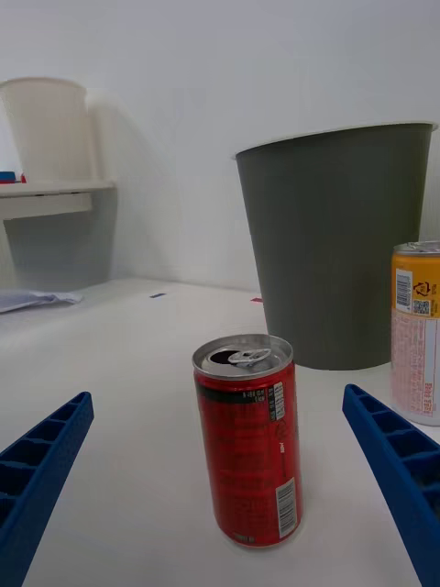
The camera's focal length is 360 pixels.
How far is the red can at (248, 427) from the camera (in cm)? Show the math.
Real size ~ 10.9 cm
Edge pixels: (241, 335), (257, 547)
Size in pixels = sqrt((257 - 241)**2 + (547 - 335)**2) = 213 px
Distance = focal length * real size / size in pixels = 360 * 10.9 / 213 = 18.4 cm
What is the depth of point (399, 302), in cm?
26.1
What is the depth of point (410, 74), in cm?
43.2
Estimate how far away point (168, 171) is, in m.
0.807
